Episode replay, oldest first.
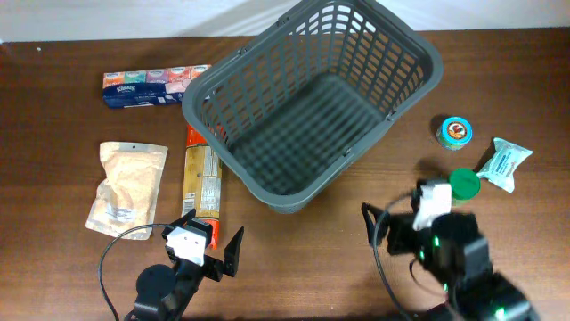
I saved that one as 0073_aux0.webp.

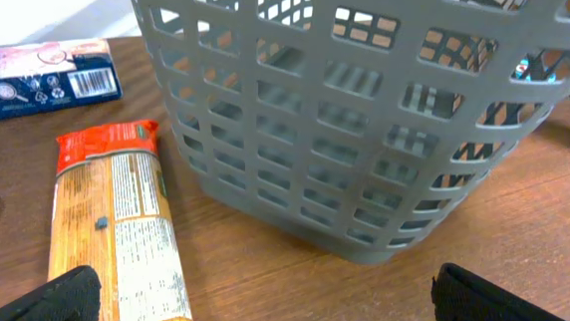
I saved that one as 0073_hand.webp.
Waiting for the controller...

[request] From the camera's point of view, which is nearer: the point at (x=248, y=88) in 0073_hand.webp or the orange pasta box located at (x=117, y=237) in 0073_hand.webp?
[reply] the point at (x=248, y=88) in 0073_hand.webp
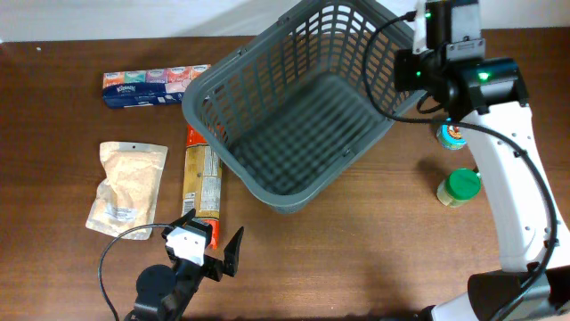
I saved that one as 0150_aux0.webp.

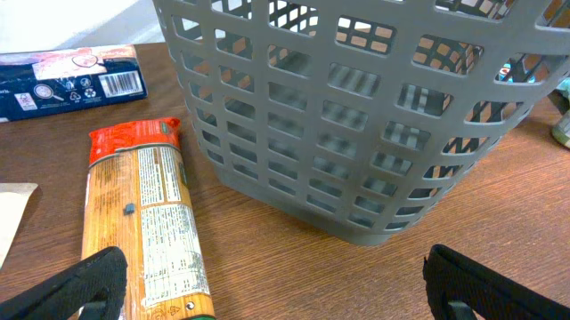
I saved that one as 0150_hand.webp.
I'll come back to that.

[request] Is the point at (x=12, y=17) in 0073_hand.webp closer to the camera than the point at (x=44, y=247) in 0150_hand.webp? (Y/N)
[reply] N
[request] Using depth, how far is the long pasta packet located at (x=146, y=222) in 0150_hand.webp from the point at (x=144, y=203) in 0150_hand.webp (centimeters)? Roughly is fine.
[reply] 2 centimeters
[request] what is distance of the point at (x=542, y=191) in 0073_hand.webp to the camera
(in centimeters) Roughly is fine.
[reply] 35 centimeters
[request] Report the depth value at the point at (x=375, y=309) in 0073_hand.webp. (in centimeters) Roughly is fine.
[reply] 24 centimeters
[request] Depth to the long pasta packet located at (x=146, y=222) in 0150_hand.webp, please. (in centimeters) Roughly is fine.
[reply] 23 centimeters
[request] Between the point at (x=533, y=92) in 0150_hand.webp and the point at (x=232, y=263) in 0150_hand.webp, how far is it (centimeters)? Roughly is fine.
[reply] 22 centimeters
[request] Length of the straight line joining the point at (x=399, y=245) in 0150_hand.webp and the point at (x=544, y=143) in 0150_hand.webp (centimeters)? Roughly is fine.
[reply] 32 centimeters
